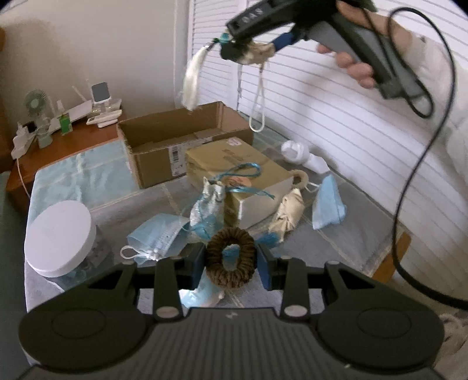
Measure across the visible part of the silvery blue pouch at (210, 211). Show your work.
Physical size ≈ 3.7 cm
Endpoints: (191, 210), (223, 212)
Size in pixels = √((223 - 191)² + (212 - 210)²) = 32 px
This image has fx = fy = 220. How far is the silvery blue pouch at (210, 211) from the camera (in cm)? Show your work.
Distance from the camera = focal length · physical size / size in pixels = 220 · 3.7 / 32 = 25.4 cm
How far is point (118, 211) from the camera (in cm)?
29.5
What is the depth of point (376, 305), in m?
0.054
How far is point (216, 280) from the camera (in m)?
0.128
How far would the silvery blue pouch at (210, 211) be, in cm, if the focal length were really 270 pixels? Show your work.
Distance from the camera = focal length · physical size / size in pixels = 270 · 3.7 / 32 = 31.2 cm
